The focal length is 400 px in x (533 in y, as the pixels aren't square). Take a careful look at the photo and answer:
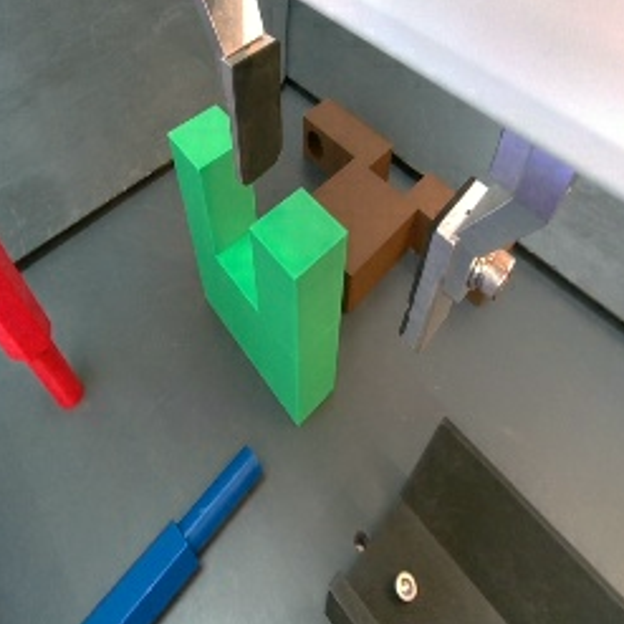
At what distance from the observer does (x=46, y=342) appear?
0.667 feet

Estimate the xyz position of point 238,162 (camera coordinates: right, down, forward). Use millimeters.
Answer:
(-32, -49, 174)

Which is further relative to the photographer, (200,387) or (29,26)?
(29,26)

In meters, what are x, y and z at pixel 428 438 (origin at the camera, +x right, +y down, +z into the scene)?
(0.068, 0.056, 0.233)

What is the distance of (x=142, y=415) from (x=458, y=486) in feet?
0.590

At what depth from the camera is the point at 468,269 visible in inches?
4.27

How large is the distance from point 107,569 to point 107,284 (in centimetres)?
15.0

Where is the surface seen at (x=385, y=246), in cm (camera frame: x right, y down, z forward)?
(4.9, -3.3, 26.7)

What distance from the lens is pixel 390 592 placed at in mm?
189

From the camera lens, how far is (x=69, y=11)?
295 millimetres

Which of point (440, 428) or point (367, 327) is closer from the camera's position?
point (440, 428)

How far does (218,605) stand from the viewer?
190 mm

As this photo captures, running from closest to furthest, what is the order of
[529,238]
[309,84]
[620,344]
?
[620,344]
[529,238]
[309,84]

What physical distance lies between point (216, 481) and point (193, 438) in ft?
0.118

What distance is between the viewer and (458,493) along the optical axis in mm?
193

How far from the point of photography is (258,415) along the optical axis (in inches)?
9.35

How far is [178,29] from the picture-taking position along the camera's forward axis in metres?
0.340

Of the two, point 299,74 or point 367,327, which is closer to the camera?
point 367,327

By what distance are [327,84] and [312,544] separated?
30.7cm

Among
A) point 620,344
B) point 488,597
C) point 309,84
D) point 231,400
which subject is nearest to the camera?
point 488,597

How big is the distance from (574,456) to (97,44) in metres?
0.397

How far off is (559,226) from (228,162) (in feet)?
0.773

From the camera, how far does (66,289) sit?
0.922 feet
